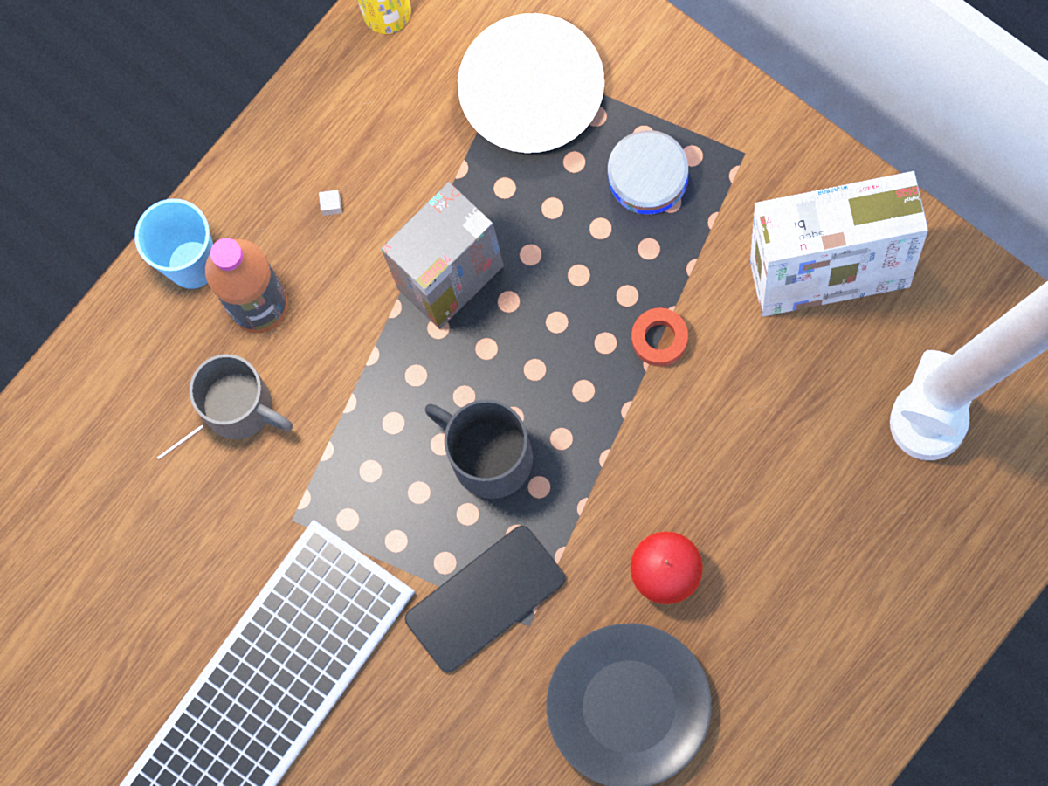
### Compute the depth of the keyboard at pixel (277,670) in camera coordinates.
2.69 metres

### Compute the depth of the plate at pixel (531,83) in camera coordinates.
2.83 metres

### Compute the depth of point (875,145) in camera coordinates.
3.11 metres

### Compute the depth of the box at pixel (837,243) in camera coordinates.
2.55 metres

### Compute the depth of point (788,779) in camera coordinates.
2.66 metres

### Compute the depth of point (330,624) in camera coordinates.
2.70 metres

